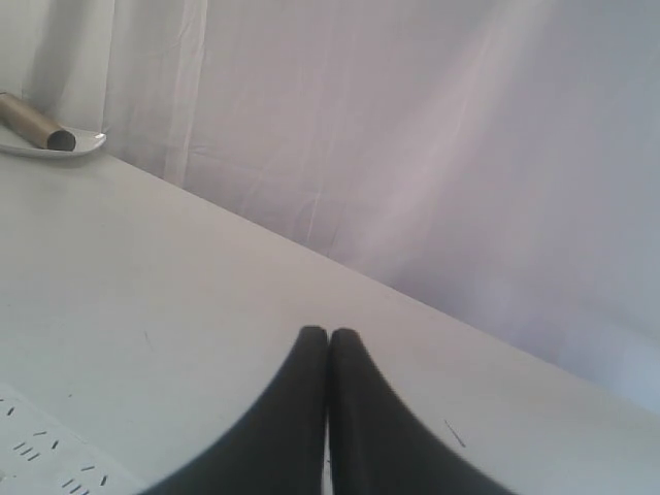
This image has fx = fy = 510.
Seen from the camera, pixel (487,286) lies at a depth of 69.7 cm.
Seen from the camera, pixel (135,152) lies at a depth of 84.8 cm.
Seen from the camera, pixel (61,168) lies at a depth of 81.4 cm.
Seen from the camera, pixel (187,278) lies at a depth of 58.3 cm.
Seen from the camera, pixel (296,198) lies at a depth of 76.8 cm.
